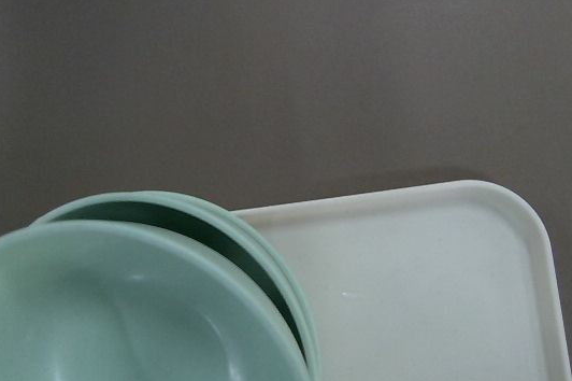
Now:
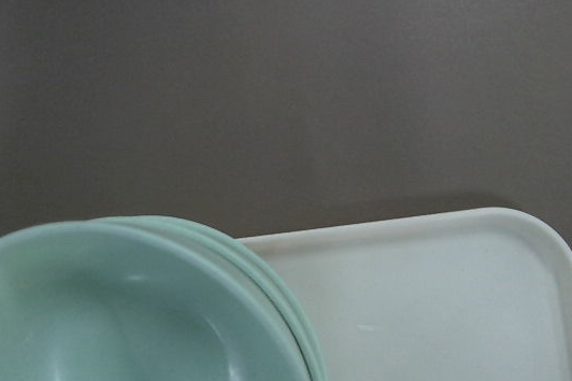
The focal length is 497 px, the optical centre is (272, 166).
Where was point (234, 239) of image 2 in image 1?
[230, 212]
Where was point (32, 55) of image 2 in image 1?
[36, 41]
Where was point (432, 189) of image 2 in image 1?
[413, 164]
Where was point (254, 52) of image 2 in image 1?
[246, 36]
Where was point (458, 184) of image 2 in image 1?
[437, 159]
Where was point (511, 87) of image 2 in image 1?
[486, 68]
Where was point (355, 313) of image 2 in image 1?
[341, 280]
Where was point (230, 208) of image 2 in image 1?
[224, 183]
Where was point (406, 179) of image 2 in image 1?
[389, 154]
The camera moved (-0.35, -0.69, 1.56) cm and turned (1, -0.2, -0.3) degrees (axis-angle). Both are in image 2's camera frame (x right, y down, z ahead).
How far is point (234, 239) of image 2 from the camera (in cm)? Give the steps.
Match in image 1: (230, 212)
Lens distortion: small
With the camera's turn undone = (230, 212) rotated by (-1, 0.2, 0.3) degrees = (231, 221)
Shift in y = 221 − 239 = -18 px
Pixels from centre = 221 − 166 = 55 px
Depth = (focal length × move down − pixels from centre × move ahead) ÷ shift = (497 × (-0.69) − 55 × 1.56) ÷ (-18) = (-342.93 − 85.8) ÷ (-18) = -428.73 ÷ (-18) = 23.8 cm
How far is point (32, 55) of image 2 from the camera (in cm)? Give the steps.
Match in image 1: (36, 41)
Lens distortion: small
With the camera's turn undone = (36, 41) rotated by (-1, 0.2, 0.3) degrees = (40, 49)
Shift in x = 40 − 32 = 8 px, too small to triangulate
Depth by eye ≈ 26.2 cm
